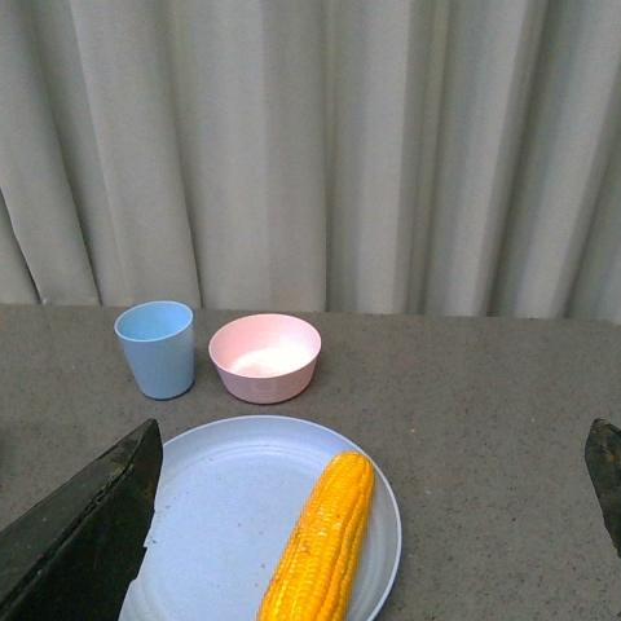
Question: How far laterally do the gripper fingers have to travel to be aligned with the yellow corn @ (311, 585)? Report lengths in inches. Just the number. Count right as positive.
Answer: -0.6

Question: Along the gripper's pointing direction, how far is the fingertip plane from the yellow corn? Report lengths in inches. Just the number.
Answer: 4.5

Question: On the wrist camera, does the arm need to shift up or down to be pointed dead at the yellow corn?
Answer: down

